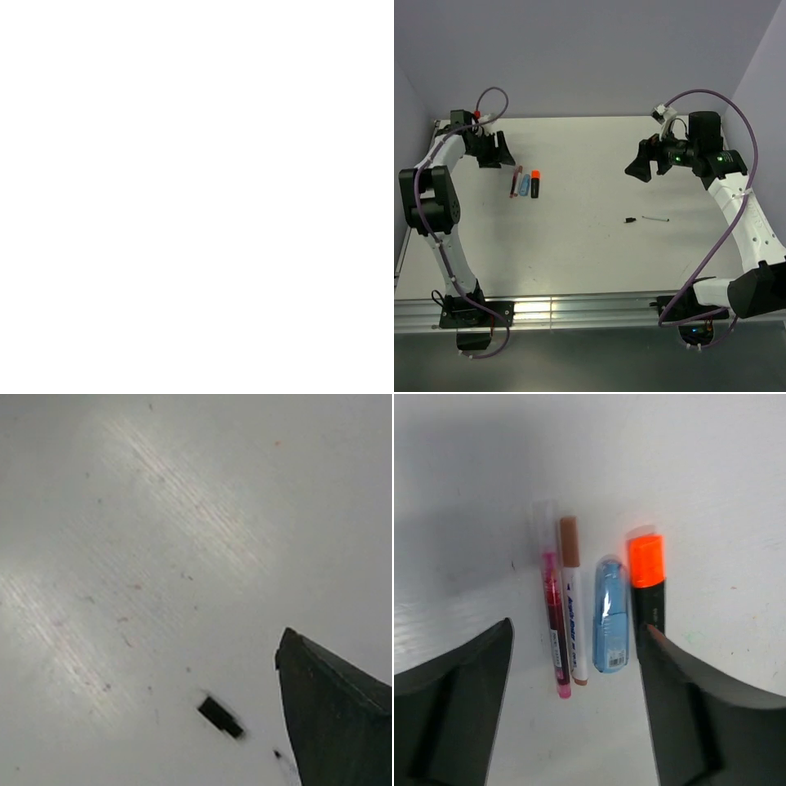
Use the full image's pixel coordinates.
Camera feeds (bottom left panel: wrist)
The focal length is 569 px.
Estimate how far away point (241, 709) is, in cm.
39.5
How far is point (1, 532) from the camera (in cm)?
47.5
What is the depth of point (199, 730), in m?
0.401
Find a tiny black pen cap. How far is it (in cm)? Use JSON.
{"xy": [221, 717], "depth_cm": 39.4}
